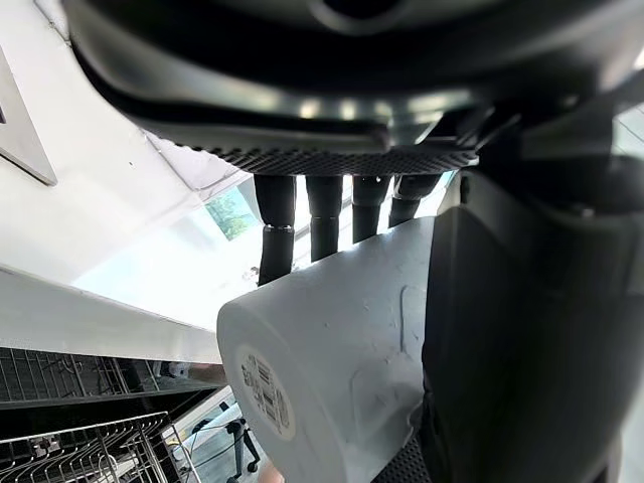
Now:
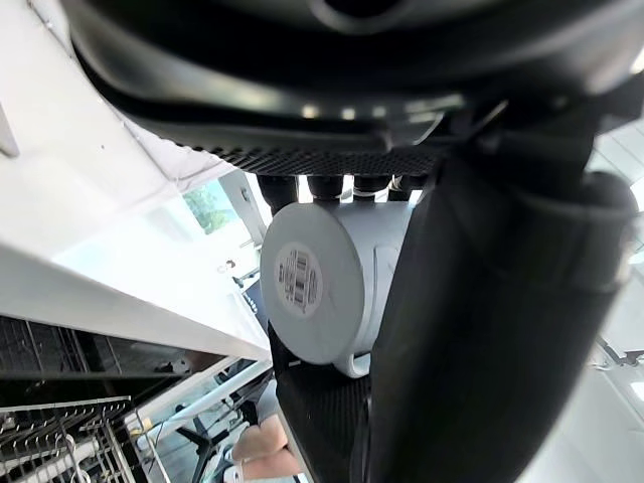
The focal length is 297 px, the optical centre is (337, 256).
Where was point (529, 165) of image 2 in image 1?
on the gripper
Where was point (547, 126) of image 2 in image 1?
on the gripper
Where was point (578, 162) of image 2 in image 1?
on the gripper
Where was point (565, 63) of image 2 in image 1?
on the gripper
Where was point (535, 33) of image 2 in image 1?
on the gripper
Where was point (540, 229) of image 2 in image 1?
on the gripper
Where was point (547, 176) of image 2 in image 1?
on the gripper
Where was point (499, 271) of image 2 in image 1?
on the gripper
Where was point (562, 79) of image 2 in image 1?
on the gripper
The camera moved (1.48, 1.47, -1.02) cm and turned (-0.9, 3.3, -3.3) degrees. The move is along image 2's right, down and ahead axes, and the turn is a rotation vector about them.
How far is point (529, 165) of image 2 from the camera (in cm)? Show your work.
In image 1: it moves with the camera, so can't triangulate
Depth by eye ≈ 4.5 cm
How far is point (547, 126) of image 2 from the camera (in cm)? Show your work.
In image 1: it moves with the camera, so can't triangulate
Depth by eye ≈ 4.7 cm
